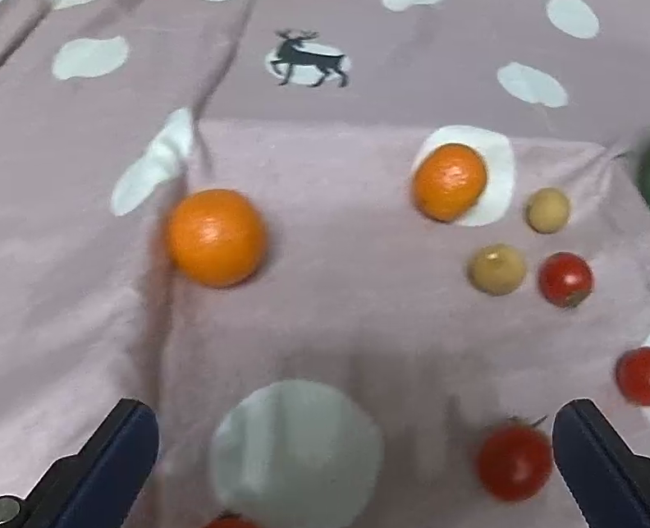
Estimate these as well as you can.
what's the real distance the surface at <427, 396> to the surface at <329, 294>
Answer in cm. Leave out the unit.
6.8
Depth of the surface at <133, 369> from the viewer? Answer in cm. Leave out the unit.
17.6
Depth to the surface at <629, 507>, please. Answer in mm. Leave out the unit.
67
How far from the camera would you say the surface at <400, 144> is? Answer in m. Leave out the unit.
0.290
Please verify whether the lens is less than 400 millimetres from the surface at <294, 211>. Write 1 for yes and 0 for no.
1
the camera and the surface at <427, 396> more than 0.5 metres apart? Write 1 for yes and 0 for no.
0
